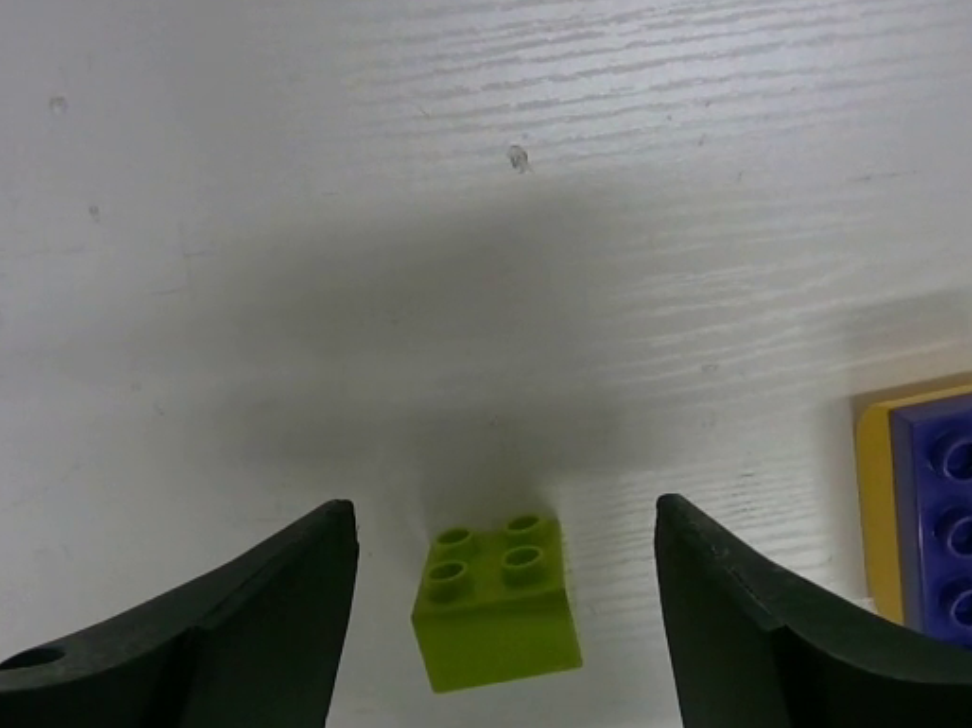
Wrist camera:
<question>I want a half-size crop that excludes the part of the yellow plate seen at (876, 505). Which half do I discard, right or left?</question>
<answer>Right.</answer>
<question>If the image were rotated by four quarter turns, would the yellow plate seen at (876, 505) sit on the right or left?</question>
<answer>Right.</answer>
